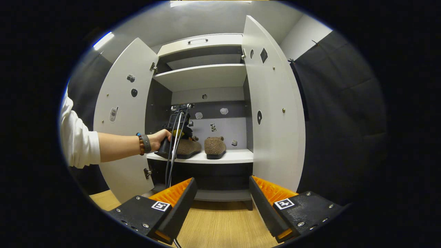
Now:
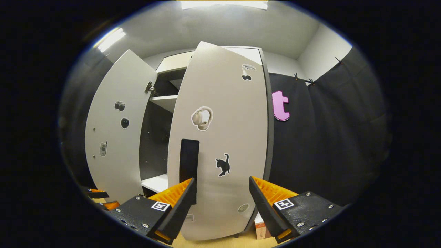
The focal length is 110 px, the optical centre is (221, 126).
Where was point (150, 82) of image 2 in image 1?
[153, 63]
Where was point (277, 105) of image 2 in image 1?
hidden
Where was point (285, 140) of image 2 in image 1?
hidden
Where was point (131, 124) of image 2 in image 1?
[139, 94]
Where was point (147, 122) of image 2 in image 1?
[151, 95]
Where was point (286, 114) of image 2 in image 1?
hidden
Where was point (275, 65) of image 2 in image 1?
hidden
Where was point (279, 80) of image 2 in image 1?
hidden
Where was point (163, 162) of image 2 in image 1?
hidden
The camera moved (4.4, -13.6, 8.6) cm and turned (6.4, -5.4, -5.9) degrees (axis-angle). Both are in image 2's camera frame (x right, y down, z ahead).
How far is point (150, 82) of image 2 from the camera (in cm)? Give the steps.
Match in image 1: (153, 63)
Lens distortion: too large to triangulate
Estimated depth ≈ 37.9 cm
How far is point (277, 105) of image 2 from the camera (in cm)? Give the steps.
Match in image 1: hidden, so can't triangulate
Estimated depth ≈ 76.3 cm
